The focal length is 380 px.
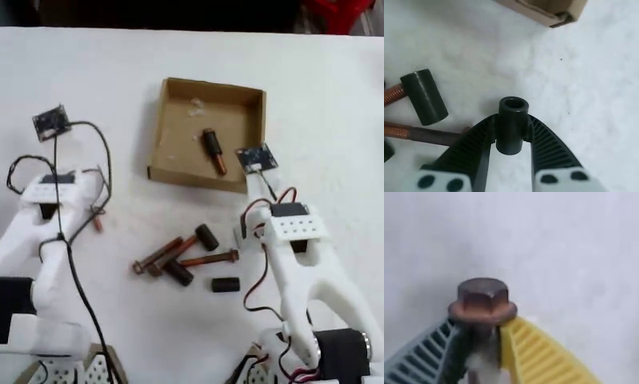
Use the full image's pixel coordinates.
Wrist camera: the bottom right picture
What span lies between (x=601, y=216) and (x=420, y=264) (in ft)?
0.250

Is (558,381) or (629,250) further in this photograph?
(629,250)

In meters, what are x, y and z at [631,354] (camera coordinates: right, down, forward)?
(0.049, 0.027, 0.162)

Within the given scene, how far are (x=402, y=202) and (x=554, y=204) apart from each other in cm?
6.0

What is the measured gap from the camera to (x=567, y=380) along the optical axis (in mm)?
99

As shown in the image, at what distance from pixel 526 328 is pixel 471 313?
0.70 inches

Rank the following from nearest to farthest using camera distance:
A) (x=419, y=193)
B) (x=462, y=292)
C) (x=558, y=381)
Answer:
(x=558, y=381), (x=462, y=292), (x=419, y=193)

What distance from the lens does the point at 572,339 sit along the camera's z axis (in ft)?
0.517

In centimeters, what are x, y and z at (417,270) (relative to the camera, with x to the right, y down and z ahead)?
(-3.6, -0.7, 14.6)

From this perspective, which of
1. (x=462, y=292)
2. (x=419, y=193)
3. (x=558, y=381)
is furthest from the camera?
(x=419, y=193)

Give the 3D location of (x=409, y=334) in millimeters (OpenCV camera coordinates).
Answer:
(-40, 18, 148)

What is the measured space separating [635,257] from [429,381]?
10.2 cm

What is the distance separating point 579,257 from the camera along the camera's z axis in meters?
0.156

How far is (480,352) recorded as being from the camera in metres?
0.122

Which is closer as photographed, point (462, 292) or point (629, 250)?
point (462, 292)

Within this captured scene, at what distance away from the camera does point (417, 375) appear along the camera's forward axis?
0.322 ft

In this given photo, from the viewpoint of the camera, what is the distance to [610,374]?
0.527 ft

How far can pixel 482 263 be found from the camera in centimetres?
15.0

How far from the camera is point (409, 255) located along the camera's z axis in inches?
5.72

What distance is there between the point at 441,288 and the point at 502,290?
3.6 centimetres

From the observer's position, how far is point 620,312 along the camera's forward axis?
0.160 meters

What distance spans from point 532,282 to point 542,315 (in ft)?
0.046

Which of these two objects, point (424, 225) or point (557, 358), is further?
point (424, 225)
